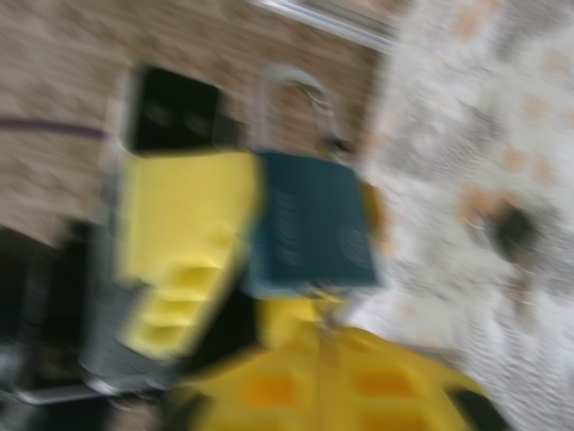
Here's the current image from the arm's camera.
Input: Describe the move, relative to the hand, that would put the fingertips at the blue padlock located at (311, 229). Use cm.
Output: 0.4 cm left / 2.5 cm up / 1.2 cm forward
